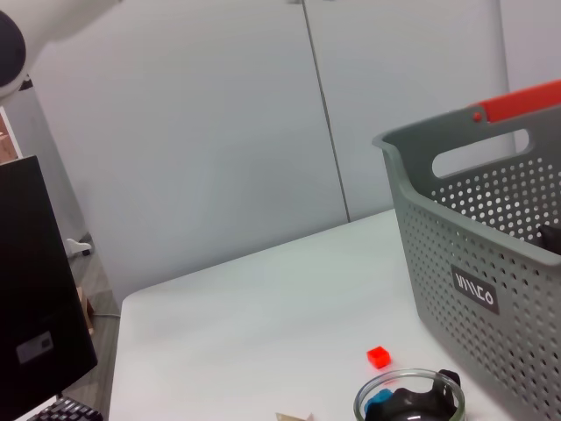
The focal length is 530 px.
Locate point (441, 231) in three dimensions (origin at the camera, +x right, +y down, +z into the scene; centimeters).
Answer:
(12.0, 1.4, 41.0)

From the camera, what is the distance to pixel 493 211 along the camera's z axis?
0.57 meters

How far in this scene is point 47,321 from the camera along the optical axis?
0.80m

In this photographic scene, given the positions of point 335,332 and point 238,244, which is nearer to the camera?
point 335,332

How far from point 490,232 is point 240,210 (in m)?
0.56

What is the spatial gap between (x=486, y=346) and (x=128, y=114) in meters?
0.60

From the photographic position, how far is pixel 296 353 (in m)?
0.56

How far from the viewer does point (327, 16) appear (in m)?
0.81

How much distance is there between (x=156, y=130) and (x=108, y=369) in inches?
61.88

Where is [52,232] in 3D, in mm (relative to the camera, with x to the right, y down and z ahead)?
(-340, 29, 779)

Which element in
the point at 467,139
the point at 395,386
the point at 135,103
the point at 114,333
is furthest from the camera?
the point at 114,333

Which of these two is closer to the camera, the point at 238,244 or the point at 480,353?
the point at 480,353

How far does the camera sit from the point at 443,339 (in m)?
0.48

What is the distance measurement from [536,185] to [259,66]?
1.418 feet

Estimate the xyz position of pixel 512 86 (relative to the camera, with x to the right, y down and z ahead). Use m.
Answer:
(0.371, -0.208, 0.878)

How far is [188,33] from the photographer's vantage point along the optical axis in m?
0.77

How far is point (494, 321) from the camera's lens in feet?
1.23

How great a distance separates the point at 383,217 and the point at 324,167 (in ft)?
0.42

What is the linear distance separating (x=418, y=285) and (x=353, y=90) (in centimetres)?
42.8

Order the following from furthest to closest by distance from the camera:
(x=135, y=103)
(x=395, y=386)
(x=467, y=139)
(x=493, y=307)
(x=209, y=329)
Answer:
(x=135, y=103) → (x=209, y=329) → (x=467, y=139) → (x=395, y=386) → (x=493, y=307)

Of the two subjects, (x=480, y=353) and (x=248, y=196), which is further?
(x=248, y=196)

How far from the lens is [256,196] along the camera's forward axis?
2.807 ft

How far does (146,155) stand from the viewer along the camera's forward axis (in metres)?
0.81
